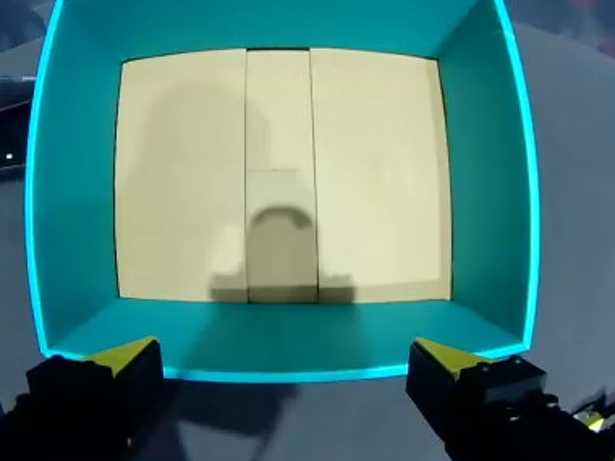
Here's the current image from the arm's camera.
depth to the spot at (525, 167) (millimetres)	210
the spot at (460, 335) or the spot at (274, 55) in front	spot at (460, 335)
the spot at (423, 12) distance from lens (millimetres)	250
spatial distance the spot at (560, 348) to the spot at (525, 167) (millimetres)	330
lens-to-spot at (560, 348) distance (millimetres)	365
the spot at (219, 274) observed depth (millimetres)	331
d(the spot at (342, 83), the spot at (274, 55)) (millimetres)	77
